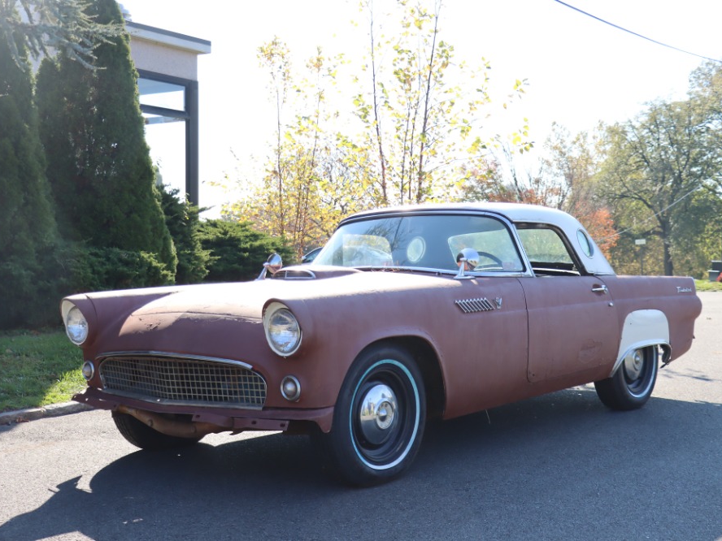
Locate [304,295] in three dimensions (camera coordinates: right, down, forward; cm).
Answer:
(-28, 12, 391)

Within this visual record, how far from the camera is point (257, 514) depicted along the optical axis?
12.1 ft

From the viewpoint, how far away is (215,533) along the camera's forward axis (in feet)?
11.3

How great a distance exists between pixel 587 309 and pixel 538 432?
939 millimetres

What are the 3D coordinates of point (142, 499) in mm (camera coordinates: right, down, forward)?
(-1091, 1148, 3932)

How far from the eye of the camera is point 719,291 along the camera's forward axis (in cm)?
3115

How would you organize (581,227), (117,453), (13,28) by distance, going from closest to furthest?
(117,453)
(581,227)
(13,28)

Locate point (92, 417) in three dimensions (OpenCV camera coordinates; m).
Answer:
(-2.09, 1.15, 6.11)

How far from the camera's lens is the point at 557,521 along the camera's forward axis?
365cm

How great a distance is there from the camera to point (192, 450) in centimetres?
503

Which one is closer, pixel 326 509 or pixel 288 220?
pixel 326 509

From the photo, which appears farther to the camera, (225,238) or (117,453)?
(225,238)

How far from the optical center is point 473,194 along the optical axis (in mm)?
41656

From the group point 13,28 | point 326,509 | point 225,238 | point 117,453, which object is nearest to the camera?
point 326,509

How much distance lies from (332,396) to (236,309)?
69 cm

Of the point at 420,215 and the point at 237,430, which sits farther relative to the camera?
the point at 420,215

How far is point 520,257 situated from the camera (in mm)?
5455

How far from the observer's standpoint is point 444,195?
1186 centimetres

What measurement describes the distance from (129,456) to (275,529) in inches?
68.3

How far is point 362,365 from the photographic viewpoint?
4.00 m

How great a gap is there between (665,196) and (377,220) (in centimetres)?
5035

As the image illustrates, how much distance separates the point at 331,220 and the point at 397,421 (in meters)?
10.8

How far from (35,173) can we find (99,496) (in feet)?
20.1
